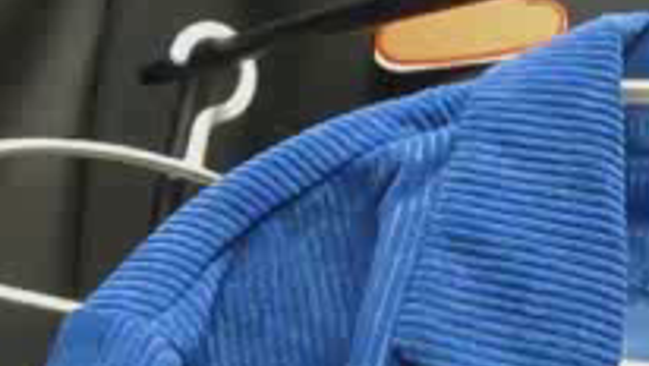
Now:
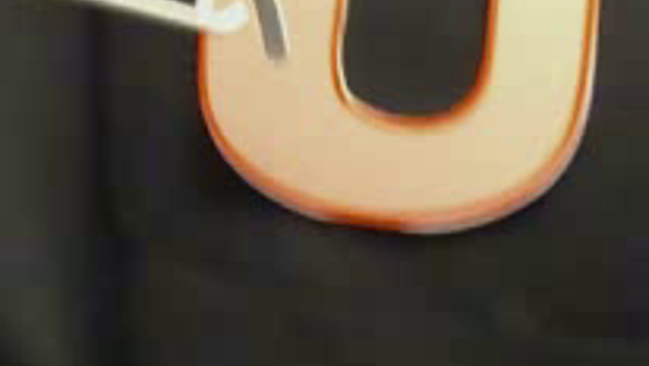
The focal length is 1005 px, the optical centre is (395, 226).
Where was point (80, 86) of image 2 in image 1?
hidden
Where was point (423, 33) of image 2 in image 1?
hidden
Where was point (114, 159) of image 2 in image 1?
out of view
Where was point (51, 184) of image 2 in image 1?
out of view
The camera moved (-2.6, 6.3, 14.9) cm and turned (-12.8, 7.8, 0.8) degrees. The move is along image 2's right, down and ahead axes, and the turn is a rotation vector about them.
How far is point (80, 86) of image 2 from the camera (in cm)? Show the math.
Same point in image 1: hidden, so can't triangulate
Depth by eye ≈ 74.8 cm
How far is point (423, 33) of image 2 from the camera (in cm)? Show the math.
Same point in image 1: hidden, so can't triangulate
Depth by eye ≈ 64.6 cm
